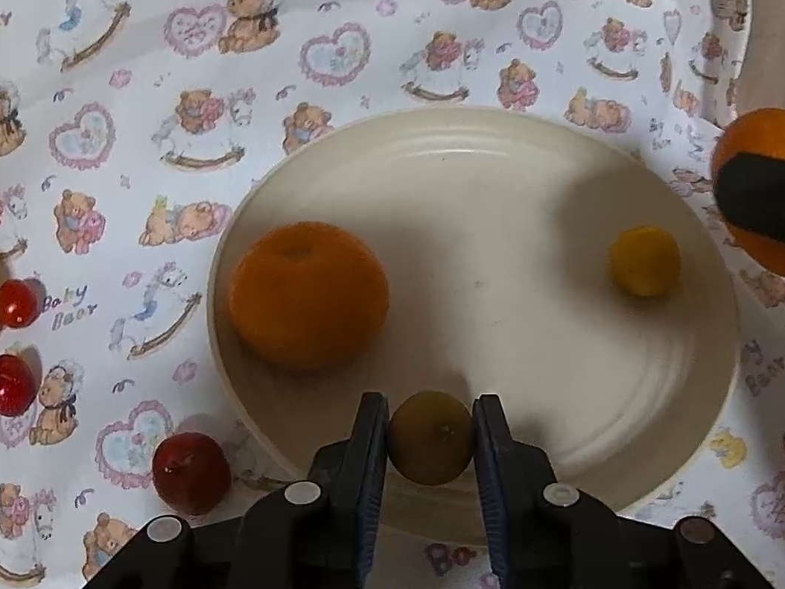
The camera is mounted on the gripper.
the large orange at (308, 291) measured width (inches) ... 2
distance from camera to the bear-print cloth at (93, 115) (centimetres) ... 16
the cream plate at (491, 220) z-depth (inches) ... 8
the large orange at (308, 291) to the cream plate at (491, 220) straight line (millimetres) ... 97
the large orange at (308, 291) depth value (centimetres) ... 13
